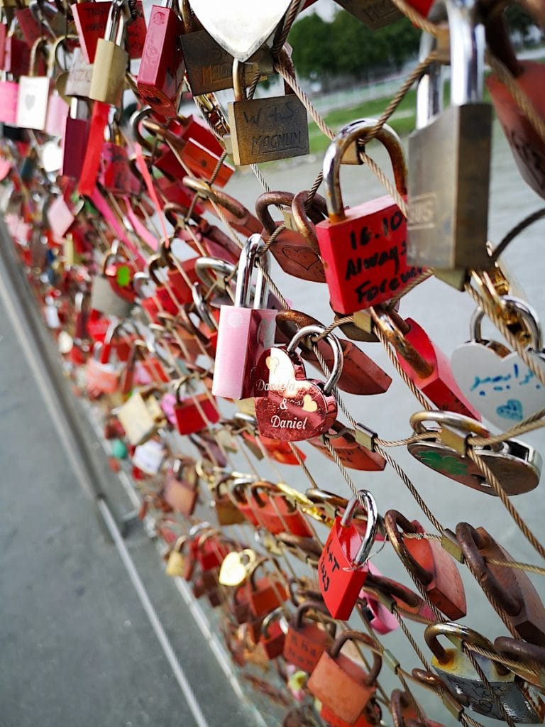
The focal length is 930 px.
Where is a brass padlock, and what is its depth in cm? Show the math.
Location: (266, 125)
Endpoints: (233, 79), (301, 155)
Span in the image = √((301 − 233)² + (155 − 79)²) = 102 px
Real span ≈ 4.2 cm
Distance from the camera = focal length × real span / span in the image = 930 × 4.2 / 102 = 38.3 cm
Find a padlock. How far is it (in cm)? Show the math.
Location: (364, 231)
Endpoints: (362, 118), (364, 307)
Span in the image = √((364 − 362)² + (307 − 118)²) = 189 px
Real span ≈ 6.8 cm
Distance from the camera = focal length × real span / span in the image = 930 × 6.8 / 189 = 33.5 cm
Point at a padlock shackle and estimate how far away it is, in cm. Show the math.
Location: (340, 150)
Endpoints: (326, 193), (393, 129)
Span in the image = √((393 − 326)² + (193 − 129)²) = 93 px
Real span ≈ 3.3 cm
Distance from the camera = focal length × real span / span in the image = 930 × 3.3 / 93 = 33.0 cm
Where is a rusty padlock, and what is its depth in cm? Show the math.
Location: (428, 565)
Endpoints: (389, 511), (464, 614)
Span in the image = √((464 − 389)² + (614 − 511)²) = 127 px
Real span ≈ 5.8 cm
Distance from the camera = focal length × real span / span in the image = 930 × 5.8 / 127 = 42.5 cm
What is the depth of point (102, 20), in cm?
48.7
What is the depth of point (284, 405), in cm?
40.3
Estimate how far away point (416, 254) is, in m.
0.297
